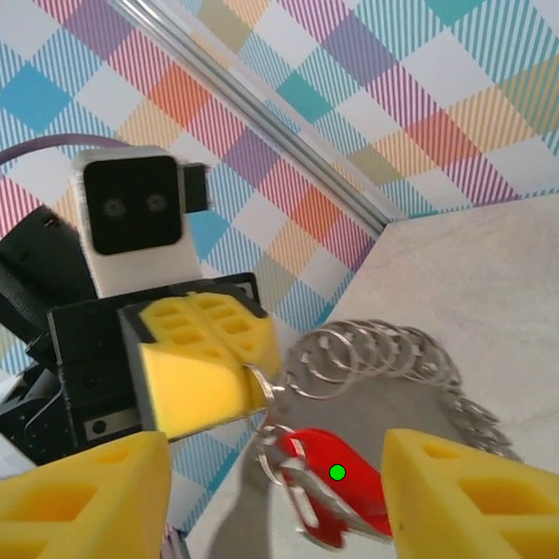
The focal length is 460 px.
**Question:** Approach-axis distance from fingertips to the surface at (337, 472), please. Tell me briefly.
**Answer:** The surface at (337, 472): 3.4 centimetres.

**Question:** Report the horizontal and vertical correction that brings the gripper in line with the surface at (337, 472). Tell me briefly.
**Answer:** Translate 2.0 centimetres to the right and 4.4 centimetres down.

